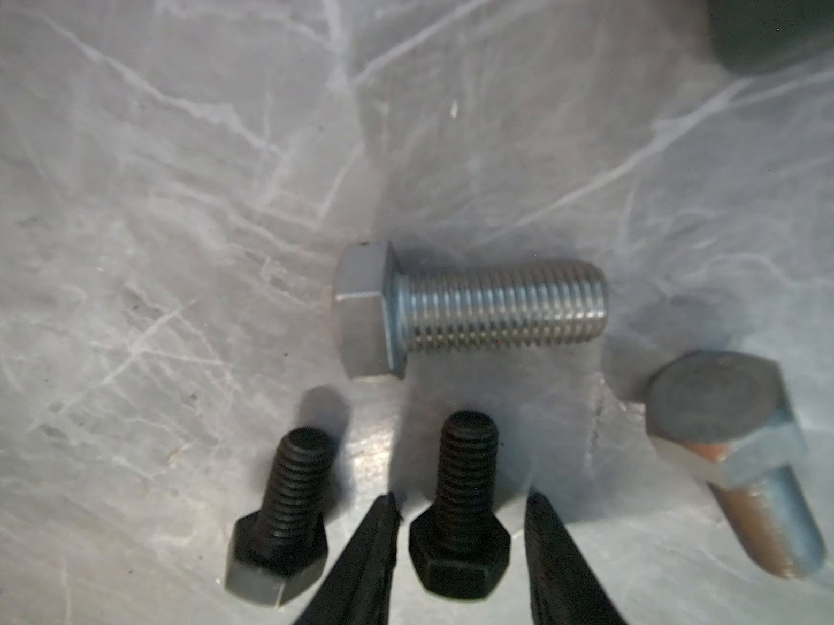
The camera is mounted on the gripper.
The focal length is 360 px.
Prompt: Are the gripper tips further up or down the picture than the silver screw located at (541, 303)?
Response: The gripper tips are further down in the picture.

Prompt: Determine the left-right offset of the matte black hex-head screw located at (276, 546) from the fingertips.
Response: I'd say 42 mm to the left.

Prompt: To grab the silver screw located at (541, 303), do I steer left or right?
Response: Right!

